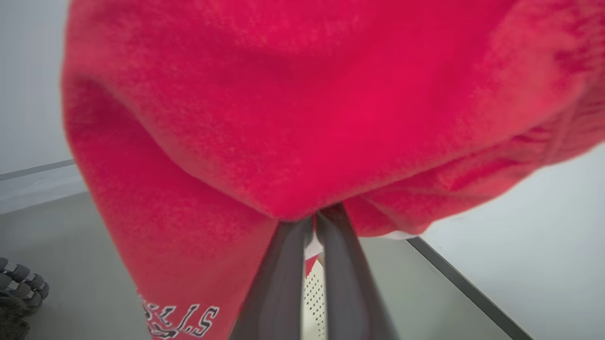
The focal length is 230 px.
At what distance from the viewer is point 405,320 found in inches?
25.88

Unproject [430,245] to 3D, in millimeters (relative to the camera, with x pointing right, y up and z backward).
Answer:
(418, -190, -756)

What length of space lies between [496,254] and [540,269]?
93 mm

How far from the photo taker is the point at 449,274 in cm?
73.0

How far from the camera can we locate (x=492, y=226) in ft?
1.982

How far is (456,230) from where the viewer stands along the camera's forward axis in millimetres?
679

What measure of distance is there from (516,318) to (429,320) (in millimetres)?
223

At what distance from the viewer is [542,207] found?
0.516 metres

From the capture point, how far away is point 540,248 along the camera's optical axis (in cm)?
53.3

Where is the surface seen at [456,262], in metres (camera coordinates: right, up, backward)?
(0.470, -0.229, -0.698)

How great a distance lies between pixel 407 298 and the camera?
0.689 meters

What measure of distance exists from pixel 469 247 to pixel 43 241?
1.105m

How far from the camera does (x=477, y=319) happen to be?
0.706 m

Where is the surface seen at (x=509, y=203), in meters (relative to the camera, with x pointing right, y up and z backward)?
(0.516, -0.038, -0.564)

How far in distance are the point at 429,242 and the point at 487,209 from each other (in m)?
0.204

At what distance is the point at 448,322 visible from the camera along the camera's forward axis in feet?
2.297
